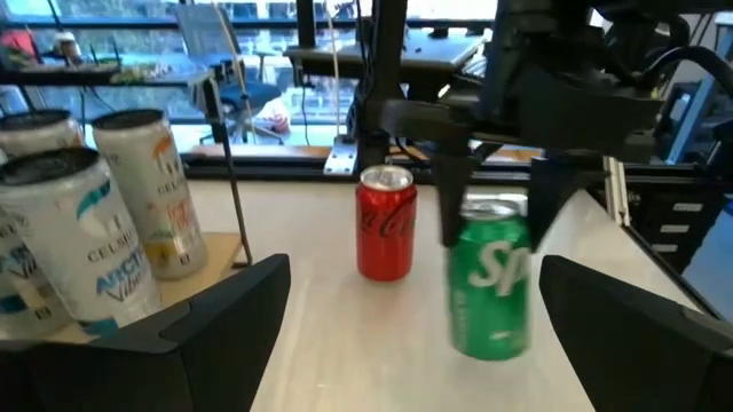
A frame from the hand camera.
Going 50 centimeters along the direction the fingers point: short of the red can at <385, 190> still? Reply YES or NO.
NO

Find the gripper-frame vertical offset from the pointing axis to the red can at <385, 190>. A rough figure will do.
The TCP, moving up or down in gripper coordinates to center on the red can at <385, 190>, needs to go 2 inches down.

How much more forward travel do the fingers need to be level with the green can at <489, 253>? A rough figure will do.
Along where the gripper points, the separation between its tips and the green can at <489, 253> is 5 inches.

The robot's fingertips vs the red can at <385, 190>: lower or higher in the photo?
In the photo, the robot's fingertips appear lower than the red can at <385, 190>.

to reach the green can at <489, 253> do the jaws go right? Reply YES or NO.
YES

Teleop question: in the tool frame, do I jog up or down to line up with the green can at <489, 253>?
In the gripper's frame, pointing straight at the green can at <489, 253> requires the gripper to move down.

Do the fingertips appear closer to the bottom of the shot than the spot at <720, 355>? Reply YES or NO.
NO.

